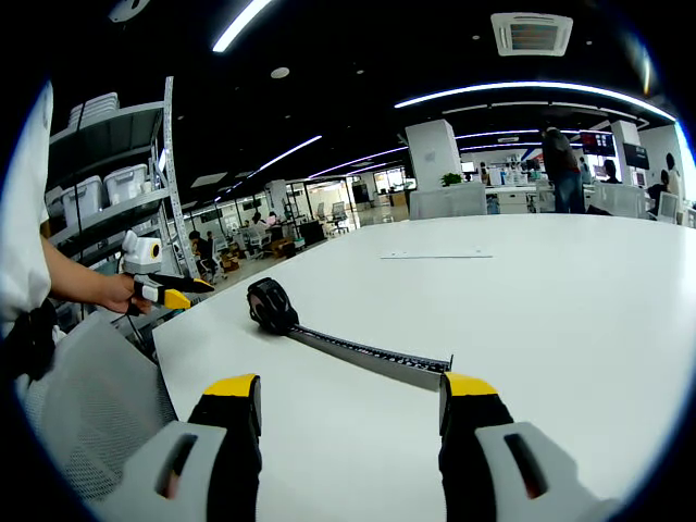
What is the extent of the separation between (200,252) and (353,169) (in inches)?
149.42

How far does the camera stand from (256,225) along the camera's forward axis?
495.1 centimetres

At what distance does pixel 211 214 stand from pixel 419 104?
5286 millimetres

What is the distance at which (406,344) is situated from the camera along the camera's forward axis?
0.856 feet

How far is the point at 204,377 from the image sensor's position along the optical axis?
10.02 inches

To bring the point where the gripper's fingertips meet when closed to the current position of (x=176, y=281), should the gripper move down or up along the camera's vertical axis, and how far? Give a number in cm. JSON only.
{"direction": "up", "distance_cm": 3.9}

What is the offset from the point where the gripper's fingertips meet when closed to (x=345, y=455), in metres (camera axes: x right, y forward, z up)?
(-0.009, 0.011, -0.084)

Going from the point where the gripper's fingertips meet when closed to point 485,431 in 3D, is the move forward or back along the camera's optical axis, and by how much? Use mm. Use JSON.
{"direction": "back", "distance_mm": 56}

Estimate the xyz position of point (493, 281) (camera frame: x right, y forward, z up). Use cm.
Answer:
(24.4, 34.5, -2.1)

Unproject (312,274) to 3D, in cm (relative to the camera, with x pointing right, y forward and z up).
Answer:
(-10.7, 62.1, -1.5)

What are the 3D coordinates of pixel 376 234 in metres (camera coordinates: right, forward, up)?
(0.106, 0.975, 0.149)

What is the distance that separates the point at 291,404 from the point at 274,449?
0.058m

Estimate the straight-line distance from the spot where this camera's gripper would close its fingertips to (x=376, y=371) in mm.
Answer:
114

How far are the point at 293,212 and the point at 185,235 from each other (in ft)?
14.176

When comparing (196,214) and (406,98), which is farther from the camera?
(196,214)

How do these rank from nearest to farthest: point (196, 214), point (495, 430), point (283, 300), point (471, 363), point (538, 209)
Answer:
point (495, 430), point (471, 363), point (283, 300), point (538, 209), point (196, 214)

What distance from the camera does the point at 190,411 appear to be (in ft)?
0.620

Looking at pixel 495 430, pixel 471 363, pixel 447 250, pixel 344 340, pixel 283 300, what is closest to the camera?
pixel 495 430

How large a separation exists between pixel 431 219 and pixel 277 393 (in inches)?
43.91

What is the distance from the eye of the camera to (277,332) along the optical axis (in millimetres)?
341

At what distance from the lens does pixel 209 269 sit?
369.7cm

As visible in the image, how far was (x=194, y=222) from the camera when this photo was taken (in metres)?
4.538

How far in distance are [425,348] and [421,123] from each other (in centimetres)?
559.0

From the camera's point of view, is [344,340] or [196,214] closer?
[344,340]

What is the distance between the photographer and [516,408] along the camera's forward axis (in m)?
0.128

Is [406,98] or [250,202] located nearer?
[406,98]

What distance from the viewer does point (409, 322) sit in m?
0.303
